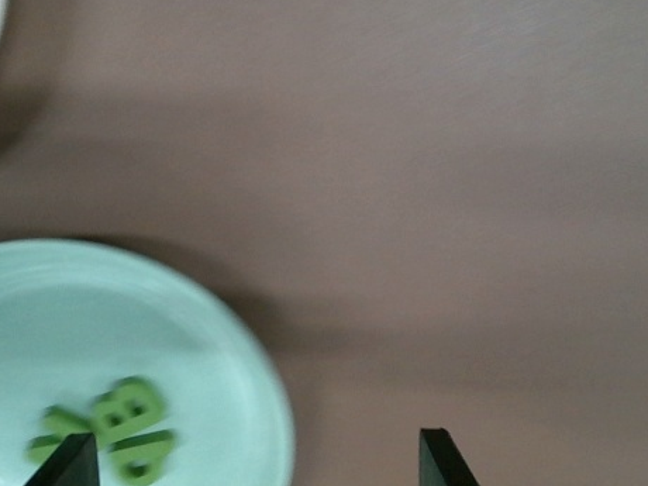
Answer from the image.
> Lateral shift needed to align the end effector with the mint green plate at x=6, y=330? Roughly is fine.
Left by 5 in
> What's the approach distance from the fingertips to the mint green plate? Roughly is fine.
3 in
